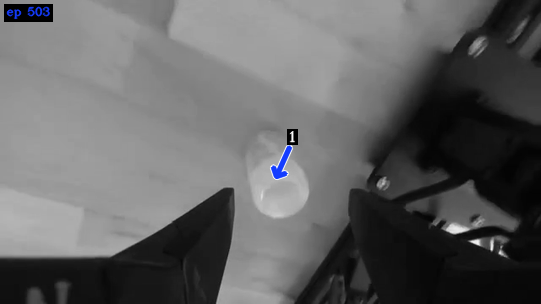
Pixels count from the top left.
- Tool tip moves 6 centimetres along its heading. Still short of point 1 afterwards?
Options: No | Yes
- No
